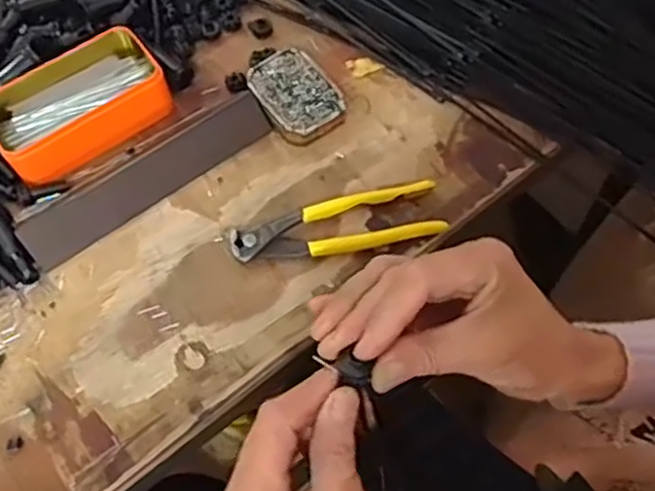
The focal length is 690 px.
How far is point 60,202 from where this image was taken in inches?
21.93

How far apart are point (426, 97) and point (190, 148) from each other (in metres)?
0.211

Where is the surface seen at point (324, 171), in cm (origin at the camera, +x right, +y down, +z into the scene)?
(-0.2, -6.2, 57.7)

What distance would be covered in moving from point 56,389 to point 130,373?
53mm

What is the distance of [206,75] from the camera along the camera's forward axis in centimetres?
62.3

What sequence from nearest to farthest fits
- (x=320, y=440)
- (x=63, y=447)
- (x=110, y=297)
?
1. (x=320, y=440)
2. (x=63, y=447)
3. (x=110, y=297)

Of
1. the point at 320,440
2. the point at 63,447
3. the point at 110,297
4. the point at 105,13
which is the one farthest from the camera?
the point at 105,13

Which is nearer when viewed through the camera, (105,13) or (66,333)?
(66,333)

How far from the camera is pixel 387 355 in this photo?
31.1 cm

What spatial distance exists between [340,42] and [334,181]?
14.6cm

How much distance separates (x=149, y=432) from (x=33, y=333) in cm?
12.0

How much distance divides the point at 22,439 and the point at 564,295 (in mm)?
603

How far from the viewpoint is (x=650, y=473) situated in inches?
40.80

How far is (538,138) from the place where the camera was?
57.3cm

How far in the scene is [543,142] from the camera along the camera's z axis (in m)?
0.571

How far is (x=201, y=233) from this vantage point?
1.816 ft

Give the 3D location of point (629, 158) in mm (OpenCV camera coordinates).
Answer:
(249, -71, 560)

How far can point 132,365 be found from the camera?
50.8 cm

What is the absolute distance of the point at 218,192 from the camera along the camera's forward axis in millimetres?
570

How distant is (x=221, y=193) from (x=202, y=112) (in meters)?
0.083

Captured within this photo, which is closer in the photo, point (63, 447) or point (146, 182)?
point (63, 447)

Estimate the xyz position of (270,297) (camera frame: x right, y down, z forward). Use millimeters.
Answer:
(-44, 39, 528)
